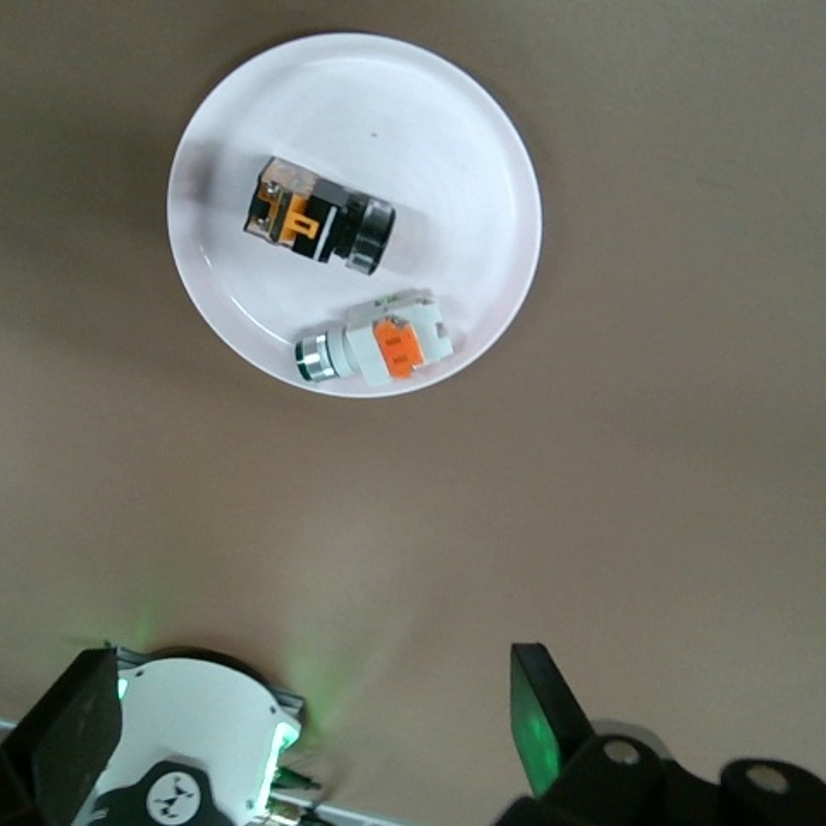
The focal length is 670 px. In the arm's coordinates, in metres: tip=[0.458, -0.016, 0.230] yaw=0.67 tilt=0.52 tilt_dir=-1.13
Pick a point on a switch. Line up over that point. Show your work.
Switch: pixel (315, 214)
Going straight down, the gripper lands at: (389, 274)
Gap right in the image: about -0.033 m
Gap up in the image: about 0.042 m
Image right, in the arm's axes = (cos(yaw), sin(yaw)) = (cos(0.67), sin(0.67)) = (0.784, 0.621)
Image up, in the arm's axes = (-sin(yaw), cos(yaw)) = (-0.621, 0.784)
Move = gap right * image right + gap up * image up = -0.033 * (0.784, 0.621) + 0.042 * (-0.621, 0.784) = (-0.052, 0.012) m
Goal = tip + move = (0.458, -0.016) + (-0.052, 0.012) = (0.406, -0.004) m
Length of the move = sqrt((-0.052)^2 + 0.012^2) = 0.053 m
Already lined up (within 0.02 m)? 0.053 >= 0.02, so no
